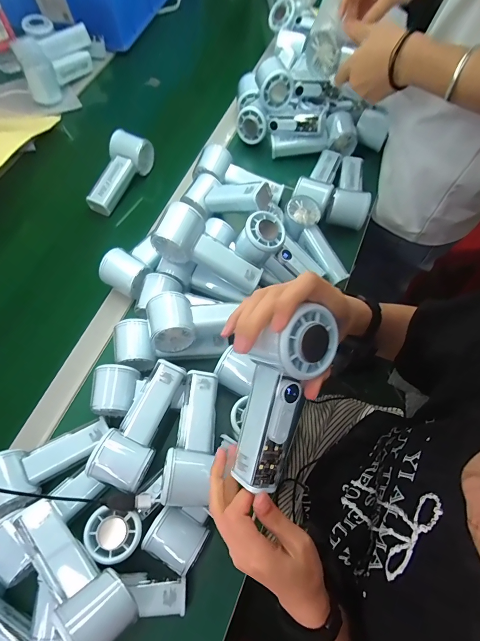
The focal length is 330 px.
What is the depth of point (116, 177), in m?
0.541
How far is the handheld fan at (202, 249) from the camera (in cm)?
44.8
